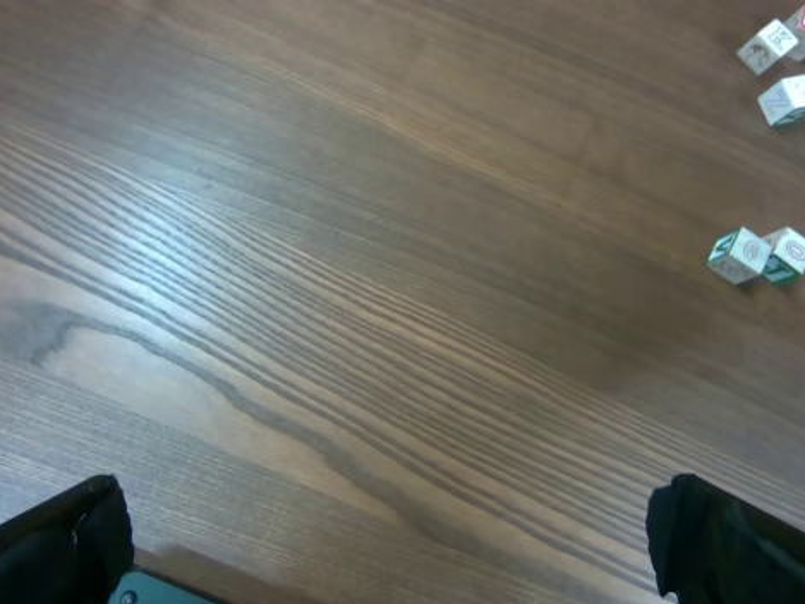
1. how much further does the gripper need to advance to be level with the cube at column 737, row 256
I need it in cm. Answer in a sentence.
Depth-wise, along the approach, the cube at column 737, row 256 lies in front of the fingers by 34.0 cm.
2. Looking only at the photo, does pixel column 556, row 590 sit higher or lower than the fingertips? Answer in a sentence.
In the photo, pixel column 556, row 590 appears lower than the fingertips.
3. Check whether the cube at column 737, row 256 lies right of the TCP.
Yes
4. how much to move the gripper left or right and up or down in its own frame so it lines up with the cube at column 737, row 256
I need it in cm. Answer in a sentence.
The sideways and vertical offset from the gripper's axis to the cube at column 737, row 256 is 26.7 cm to the right and 8.2 cm down.
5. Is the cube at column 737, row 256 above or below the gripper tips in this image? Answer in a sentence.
In the image, the cube at column 737, row 256 is above the gripper tips.
